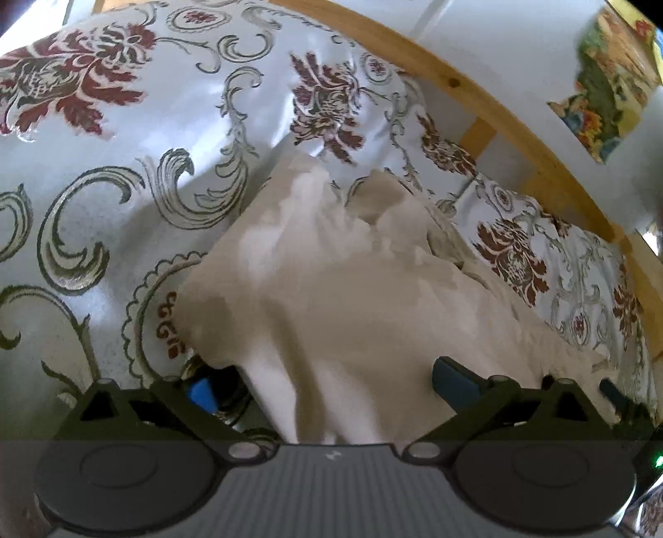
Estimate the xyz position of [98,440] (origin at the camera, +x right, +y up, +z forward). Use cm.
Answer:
(-5.6, -3.7, 5.0)

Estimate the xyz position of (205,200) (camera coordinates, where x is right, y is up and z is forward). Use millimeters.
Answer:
(-82, 55, 180)

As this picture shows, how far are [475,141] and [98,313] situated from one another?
64.1 centimetres

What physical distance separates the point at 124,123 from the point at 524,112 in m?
0.705

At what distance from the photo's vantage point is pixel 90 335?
3.93 inches

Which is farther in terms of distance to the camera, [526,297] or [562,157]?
[562,157]

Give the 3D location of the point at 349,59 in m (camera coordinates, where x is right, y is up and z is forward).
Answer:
(0.021, 0.309, 0.337)

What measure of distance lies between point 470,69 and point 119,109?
61.9 cm

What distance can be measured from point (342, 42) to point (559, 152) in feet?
1.813

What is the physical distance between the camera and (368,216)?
0.294 m

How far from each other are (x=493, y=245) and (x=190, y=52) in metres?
0.430

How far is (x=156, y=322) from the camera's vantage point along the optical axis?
128 mm

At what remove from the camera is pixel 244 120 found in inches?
8.63

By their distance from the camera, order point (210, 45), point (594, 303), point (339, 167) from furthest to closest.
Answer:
point (594, 303) → point (339, 167) → point (210, 45)

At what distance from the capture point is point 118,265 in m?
0.120

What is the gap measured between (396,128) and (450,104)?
0.174m

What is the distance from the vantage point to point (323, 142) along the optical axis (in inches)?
11.05

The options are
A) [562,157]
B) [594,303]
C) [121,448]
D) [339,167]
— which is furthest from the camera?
[562,157]

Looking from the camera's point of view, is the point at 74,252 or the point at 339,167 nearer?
the point at 74,252

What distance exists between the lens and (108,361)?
0.336ft

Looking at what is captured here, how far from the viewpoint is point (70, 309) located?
0.310 feet

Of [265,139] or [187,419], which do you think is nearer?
[187,419]

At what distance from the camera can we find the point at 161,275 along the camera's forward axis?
140mm
